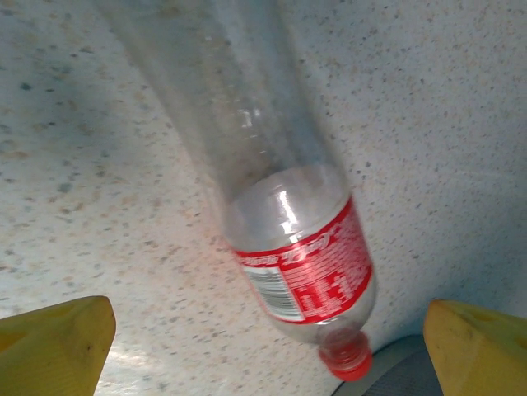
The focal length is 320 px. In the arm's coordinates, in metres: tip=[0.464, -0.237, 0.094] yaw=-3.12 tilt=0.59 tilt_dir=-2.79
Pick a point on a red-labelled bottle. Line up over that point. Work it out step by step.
Red-labelled bottle: pixel (300, 268)
Spot straight below the gripper: (182, 228)
Gap right in the image ≈ 0.028 m
Gap up in the image ≈ -0.003 m
Image right, in the arm's axes = (cos(yaw), sin(yaw)) = (cos(-3.12), sin(-3.12)) = (-1.000, -0.022)
Image up, in the arm's axes = (-sin(yaw), cos(yaw)) = (0.022, -1.000)
Move = gap right · image right + gap up · image up = 0.028 · (-1.000, -0.022) + (-0.003) · (0.022, -1.000) = (-0.028, 0.002) m
Target = tip + move = (0.464, -0.237) + (-0.028, 0.002) = (0.436, -0.235) m
Length of the move = √((-0.028)² + 0.002²) = 0.028 m
Lined up already (within 0.02 m)? 0.028 ≥ 0.02, so no
